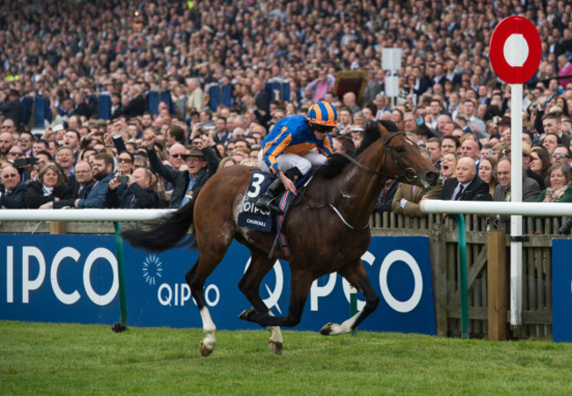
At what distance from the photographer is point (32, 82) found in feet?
188

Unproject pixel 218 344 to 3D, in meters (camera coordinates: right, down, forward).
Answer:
(-0.53, 1.16, 14.96)

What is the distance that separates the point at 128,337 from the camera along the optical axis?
52.3 feet

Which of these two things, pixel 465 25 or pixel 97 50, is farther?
pixel 97 50

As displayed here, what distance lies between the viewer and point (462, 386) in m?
11.0

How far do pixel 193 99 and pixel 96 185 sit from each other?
1938 centimetres

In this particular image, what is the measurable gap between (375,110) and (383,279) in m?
12.0

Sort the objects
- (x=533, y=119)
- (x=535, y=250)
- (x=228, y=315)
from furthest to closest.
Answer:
1. (x=533, y=119)
2. (x=228, y=315)
3. (x=535, y=250)

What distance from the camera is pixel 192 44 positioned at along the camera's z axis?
178 feet

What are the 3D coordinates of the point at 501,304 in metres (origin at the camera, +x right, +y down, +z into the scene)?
(1.65, 0.81, 14.42)

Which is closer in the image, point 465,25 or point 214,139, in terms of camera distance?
point 214,139

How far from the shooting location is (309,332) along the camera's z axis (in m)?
16.2

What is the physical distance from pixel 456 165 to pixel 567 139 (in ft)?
9.14

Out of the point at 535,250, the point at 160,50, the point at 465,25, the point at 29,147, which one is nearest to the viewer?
the point at 535,250

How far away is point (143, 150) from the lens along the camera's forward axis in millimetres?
25141

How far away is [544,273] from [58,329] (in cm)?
511

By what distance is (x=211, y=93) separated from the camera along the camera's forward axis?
38969mm

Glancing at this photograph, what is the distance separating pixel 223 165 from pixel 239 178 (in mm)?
4138

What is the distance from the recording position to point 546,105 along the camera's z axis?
79.9 ft

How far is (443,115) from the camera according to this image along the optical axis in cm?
2405

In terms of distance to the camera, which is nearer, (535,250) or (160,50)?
(535,250)

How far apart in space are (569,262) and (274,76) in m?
27.9

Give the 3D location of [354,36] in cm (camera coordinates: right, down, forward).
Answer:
(157, -372, 4334)
